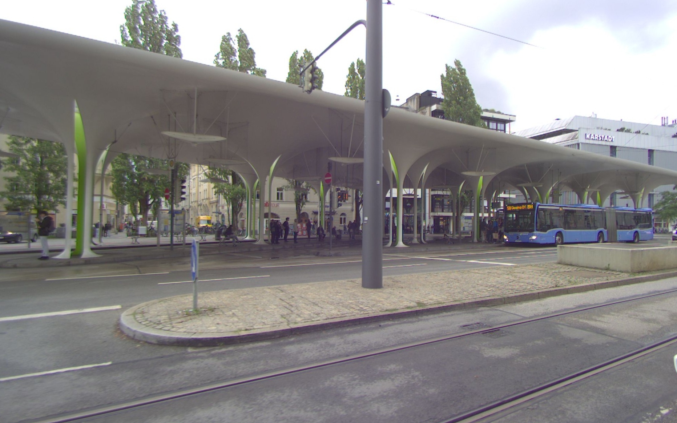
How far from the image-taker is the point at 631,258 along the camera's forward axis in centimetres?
1014

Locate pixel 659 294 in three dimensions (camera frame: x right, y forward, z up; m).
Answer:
(6.53, 7.13, -1.63)

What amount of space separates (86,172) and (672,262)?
21708mm

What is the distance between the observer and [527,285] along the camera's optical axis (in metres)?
7.29

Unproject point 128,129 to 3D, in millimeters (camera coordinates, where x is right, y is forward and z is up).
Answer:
(-12538, 21634, 4725)

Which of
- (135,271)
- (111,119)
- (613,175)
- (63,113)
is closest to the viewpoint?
(135,271)

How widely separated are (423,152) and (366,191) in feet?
67.0

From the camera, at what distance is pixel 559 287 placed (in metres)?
7.48

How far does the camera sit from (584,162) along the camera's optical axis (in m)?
30.0

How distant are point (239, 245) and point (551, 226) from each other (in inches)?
814

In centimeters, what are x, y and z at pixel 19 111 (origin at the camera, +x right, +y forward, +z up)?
(-1643, 1879, 494)

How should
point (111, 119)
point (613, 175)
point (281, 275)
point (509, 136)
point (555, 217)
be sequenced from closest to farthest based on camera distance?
1. point (281, 275)
2. point (111, 119)
3. point (509, 136)
4. point (555, 217)
5. point (613, 175)

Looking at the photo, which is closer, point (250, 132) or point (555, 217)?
point (250, 132)

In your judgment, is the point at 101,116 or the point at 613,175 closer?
the point at 101,116

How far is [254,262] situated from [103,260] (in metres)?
5.95

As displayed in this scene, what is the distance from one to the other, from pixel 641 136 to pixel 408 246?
86763 millimetres

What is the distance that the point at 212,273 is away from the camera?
1004 cm

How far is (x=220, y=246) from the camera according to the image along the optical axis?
18735mm

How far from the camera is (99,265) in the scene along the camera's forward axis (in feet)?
41.8

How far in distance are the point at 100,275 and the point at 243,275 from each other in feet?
12.9

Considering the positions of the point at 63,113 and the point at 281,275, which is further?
the point at 63,113

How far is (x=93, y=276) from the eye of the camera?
965cm

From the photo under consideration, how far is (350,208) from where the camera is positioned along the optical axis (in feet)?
191
